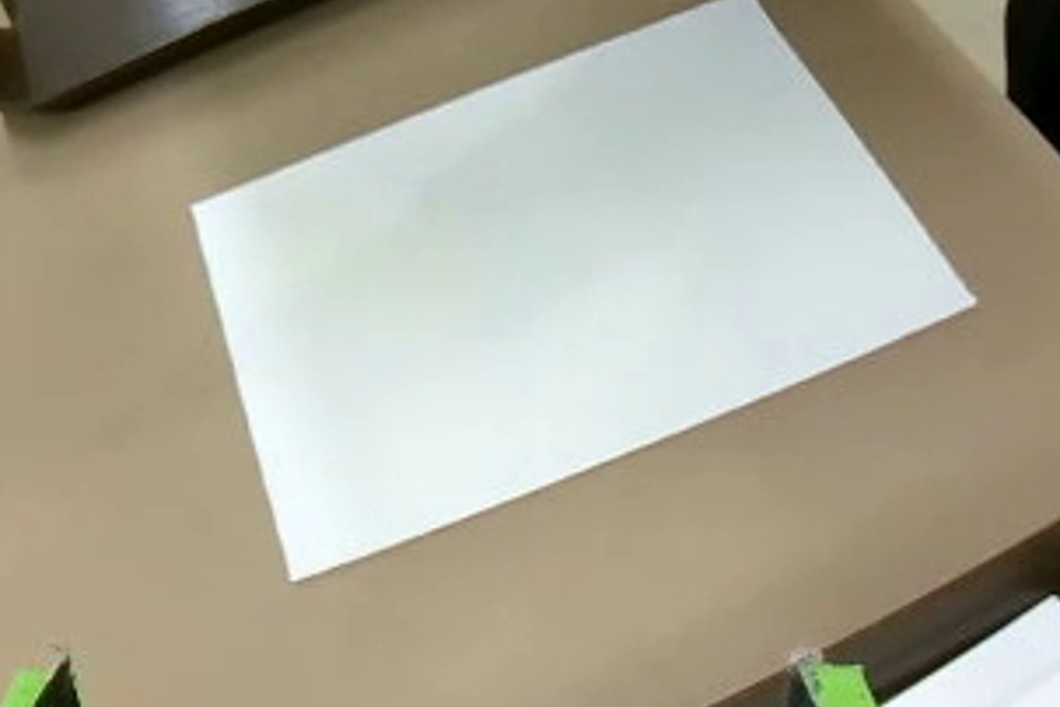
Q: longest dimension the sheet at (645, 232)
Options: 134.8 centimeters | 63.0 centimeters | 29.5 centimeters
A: 29.5 centimeters
